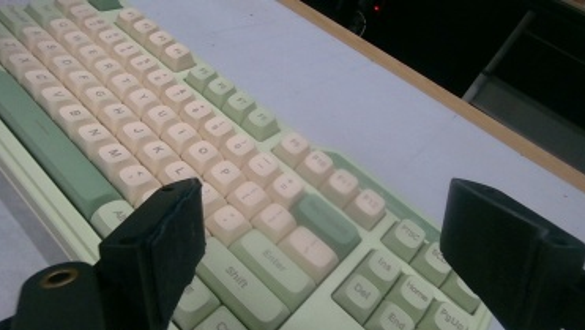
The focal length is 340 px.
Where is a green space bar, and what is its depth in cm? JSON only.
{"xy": [85, 187], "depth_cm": 15.8}
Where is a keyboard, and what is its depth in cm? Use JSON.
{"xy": [327, 296], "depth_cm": 15.9}
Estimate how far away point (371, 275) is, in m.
0.165
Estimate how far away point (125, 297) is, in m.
0.066
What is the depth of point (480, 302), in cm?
17.1
